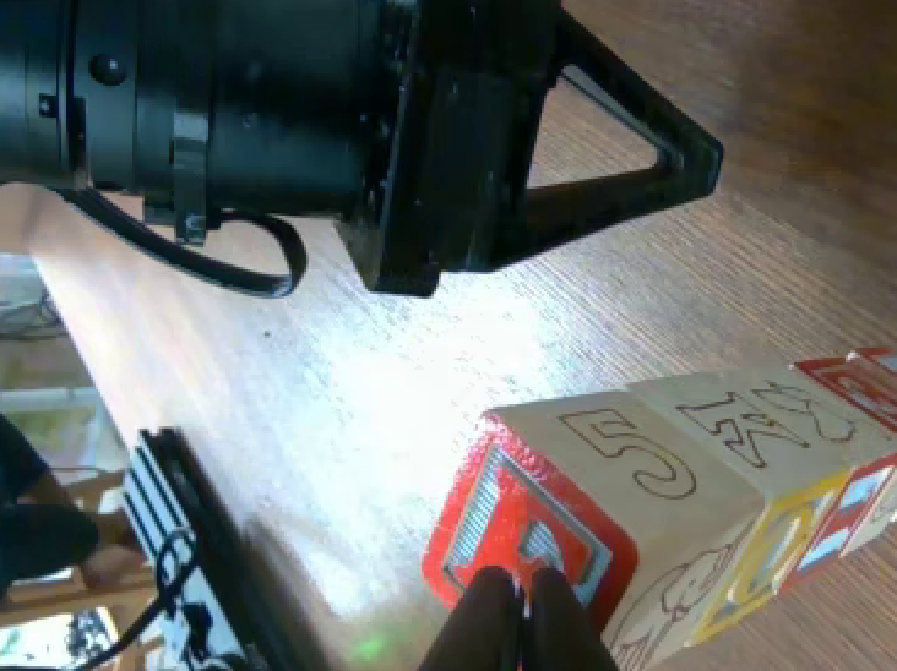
the red-letter block located at (x=589, y=498) depth value (centimetres): 9.8
in-plane offset from the tool axis to the red-letter block located at (x=589, y=498) (centimetres; use signs: + is left and up): [-0.9, +1.0]
